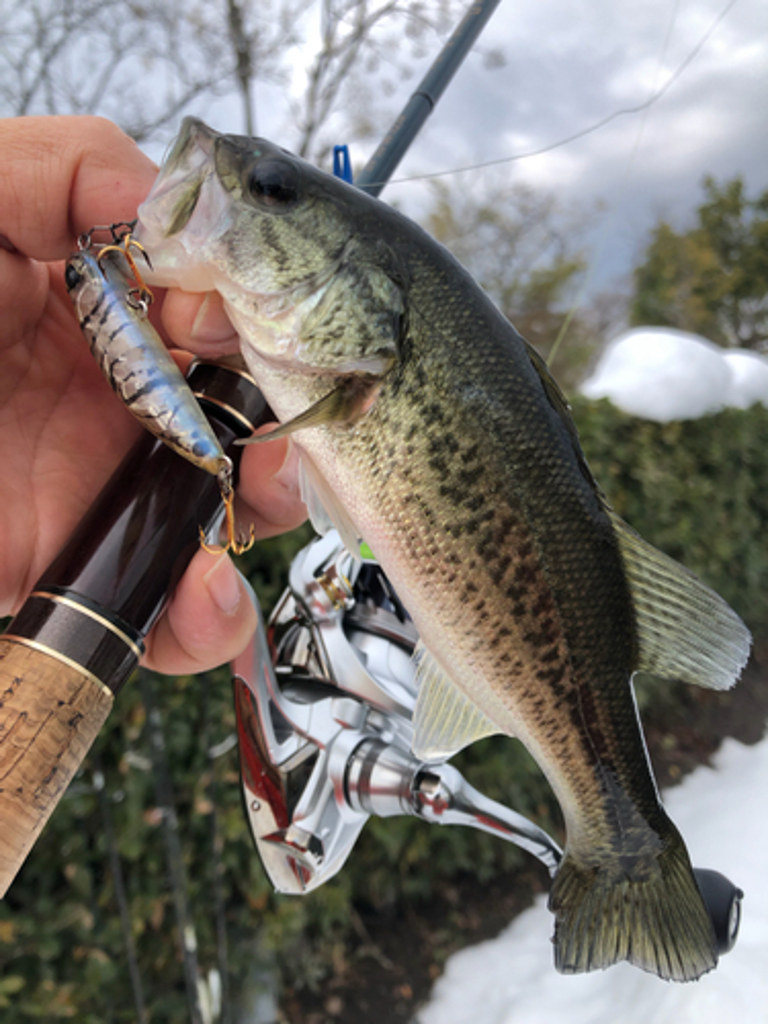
Input: Which has more distance from the camera: the fishing lure seen at (146, 361) or the spinning reel? Use a full sentence.
Output: Comparing the spinning reel with the fishing lure seen at (146, 361), the object at greater depth is the spinning reel.
Input: Calculate the distance from the fishing lure seen at (146, 361) to the spinning reel seen at (357, 732). In meters, please. Use a full sentence.
Output: The fishing lure seen at (146, 361) and the spinning reel seen at (357, 732) sit about 0.103 m from each other.
Input: Estimate the camera's range to the point at (644, 803). In meters, please. Use a full sentence.
Output: The distance between the camera and the point at (644, 803) comes out to 0.151 m.
Input: Which object, the point at (455, 404) or the point at (308, 715), has more distance to the camera? Use a full sentence.
Output: Between the point at (455, 404) and the point at (308, 715), the one lying at greater depth is the point at (308, 715).
Input: depth of the point at (316, 209)
In meters, please. Use a full sentence.
Output: In this image, the depth of the point at (316, 209) is roughly 0.141 m.
Input: If you measured straight from the point at (644, 803) to the point at (308, 715) with a ruler, what would you get in meters? Use a full sentence.
Output: The point at (644, 803) and the point at (308, 715) are 0.078 m apart.
